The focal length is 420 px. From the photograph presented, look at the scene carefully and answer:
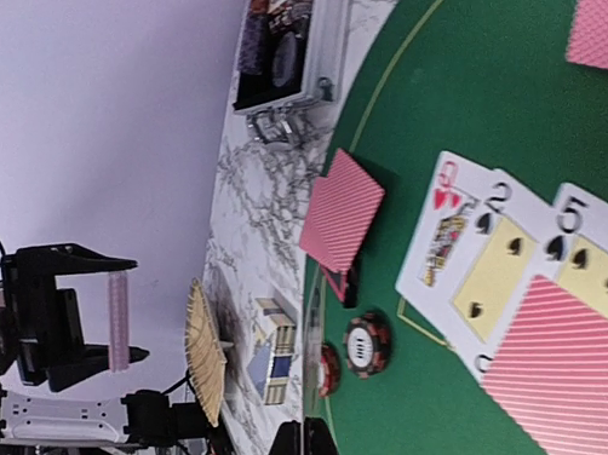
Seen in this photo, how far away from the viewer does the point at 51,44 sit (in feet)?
1.792

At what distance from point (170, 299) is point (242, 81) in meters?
0.462

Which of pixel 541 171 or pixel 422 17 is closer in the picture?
pixel 541 171

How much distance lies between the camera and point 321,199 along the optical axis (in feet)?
1.102

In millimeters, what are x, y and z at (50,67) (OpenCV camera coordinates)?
(-412, -261, 558)

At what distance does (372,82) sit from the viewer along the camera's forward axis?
28.6cm

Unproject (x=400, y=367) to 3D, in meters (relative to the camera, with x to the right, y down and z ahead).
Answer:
(0.058, 0.085, 0.239)

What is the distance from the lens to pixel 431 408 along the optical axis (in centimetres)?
21.1

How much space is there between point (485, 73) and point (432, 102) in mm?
42

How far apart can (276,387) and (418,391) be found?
7.68 inches

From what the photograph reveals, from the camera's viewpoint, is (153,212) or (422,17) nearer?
(422,17)

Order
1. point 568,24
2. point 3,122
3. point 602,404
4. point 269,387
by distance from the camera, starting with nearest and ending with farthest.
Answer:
point 602,404
point 568,24
point 269,387
point 3,122

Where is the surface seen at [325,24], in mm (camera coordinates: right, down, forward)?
(18, -166, 315)

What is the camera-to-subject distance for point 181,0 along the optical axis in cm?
61.1

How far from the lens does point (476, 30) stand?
196 millimetres

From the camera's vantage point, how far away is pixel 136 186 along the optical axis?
68.1 cm

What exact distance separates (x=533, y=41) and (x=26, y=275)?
0.344 meters

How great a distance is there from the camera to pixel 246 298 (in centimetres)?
50.5

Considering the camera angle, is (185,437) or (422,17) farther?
(185,437)

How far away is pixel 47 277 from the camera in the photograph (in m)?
0.275

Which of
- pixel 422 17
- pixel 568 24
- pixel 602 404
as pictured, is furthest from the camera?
pixel 422 17

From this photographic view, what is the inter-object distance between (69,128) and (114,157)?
3.68 inches

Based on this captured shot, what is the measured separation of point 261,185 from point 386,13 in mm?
263
